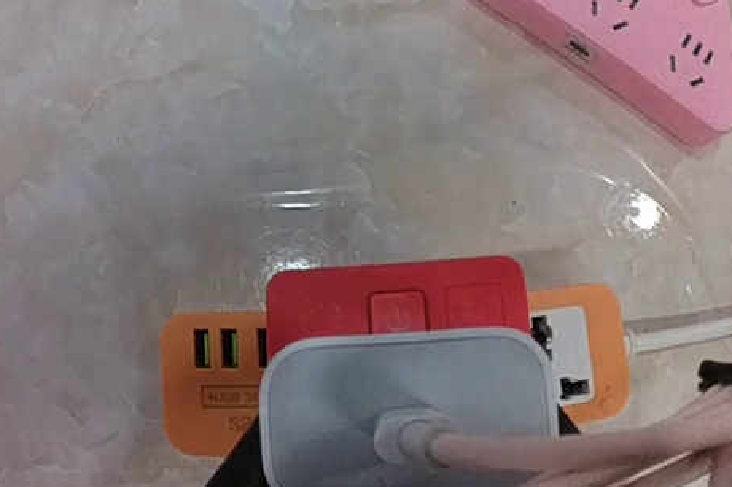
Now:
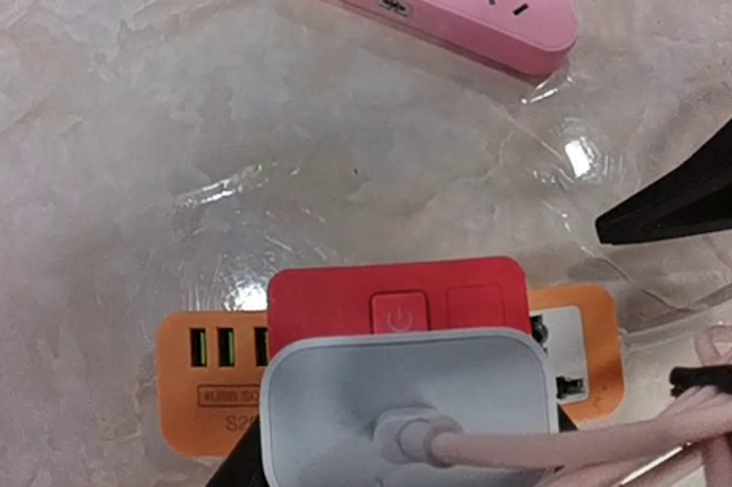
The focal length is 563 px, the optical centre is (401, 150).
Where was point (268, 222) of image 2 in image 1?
[420, 234]
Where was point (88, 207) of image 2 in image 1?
[233, 179]
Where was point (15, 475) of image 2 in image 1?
[91, 429]
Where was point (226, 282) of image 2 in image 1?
hidden
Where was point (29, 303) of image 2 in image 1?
[149, 261]
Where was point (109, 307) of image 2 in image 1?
[237, 285]
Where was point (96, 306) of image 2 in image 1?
[223, 281]
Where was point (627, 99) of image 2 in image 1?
out of view
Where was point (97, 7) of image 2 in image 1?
out of view
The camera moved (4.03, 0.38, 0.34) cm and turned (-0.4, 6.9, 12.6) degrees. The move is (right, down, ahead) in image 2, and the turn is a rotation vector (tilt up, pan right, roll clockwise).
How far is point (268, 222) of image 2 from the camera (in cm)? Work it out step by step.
Same point in image 1: (420, 234)
Lens distortion: small
Without the rotation = (420, 234) rotated by (0.4, -6.9, -12.6) degrees = (370, 231)
Disparity in x = 370 - 268 = 102 px
Pixels from centre = 370 - 401 = -31 px
Depth = (focal length * move right - pixels from centre * move ahead) / disparity = (563 * 4.03 - (-31) * 0.34) / 102 = (2268.89 - (-10.54)) / 102 = 2279.43 / 102 = 22.3 cm
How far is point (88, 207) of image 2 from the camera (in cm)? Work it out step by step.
Same point in image 1: (233, 179)
Lens distortion: too large to triangulate
Depth ≈ 20.9 cm
